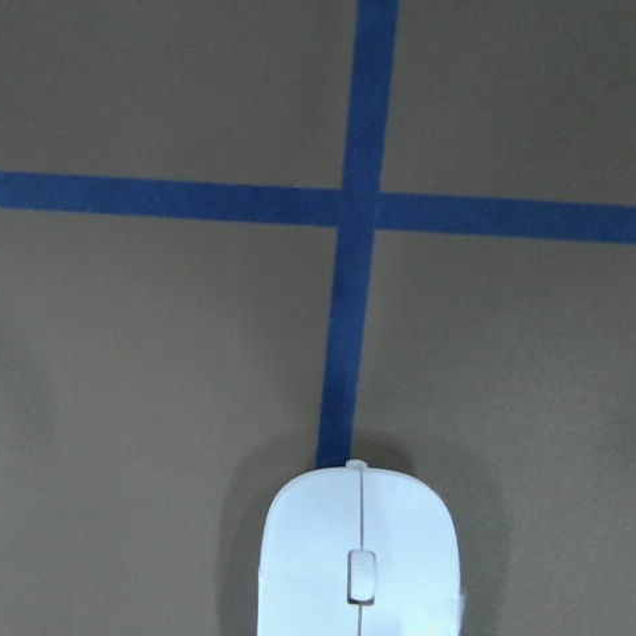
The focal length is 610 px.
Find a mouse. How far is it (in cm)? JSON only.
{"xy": [359, 543], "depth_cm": 16.9}
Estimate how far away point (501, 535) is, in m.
0.187
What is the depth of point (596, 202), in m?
0.161
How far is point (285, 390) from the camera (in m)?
0.178
